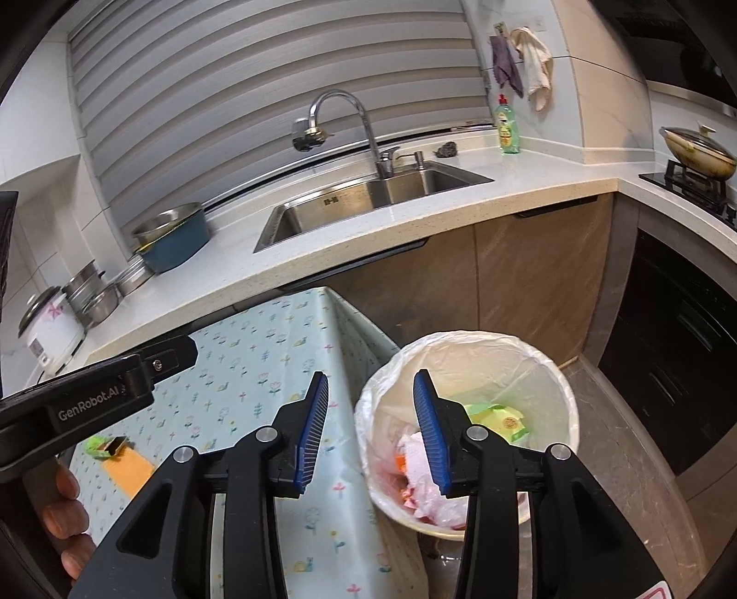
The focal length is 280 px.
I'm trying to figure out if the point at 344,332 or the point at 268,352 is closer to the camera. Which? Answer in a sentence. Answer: The point at 268,352 is closer to the camera.
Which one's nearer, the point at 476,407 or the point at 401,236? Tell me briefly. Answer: The point at 476,407, by the look of it.
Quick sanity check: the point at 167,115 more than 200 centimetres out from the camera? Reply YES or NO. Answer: NO
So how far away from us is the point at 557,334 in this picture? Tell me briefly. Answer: Around 80.8 centimetres.
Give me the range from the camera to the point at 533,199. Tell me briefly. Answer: Roughly 50.1 centimetres.
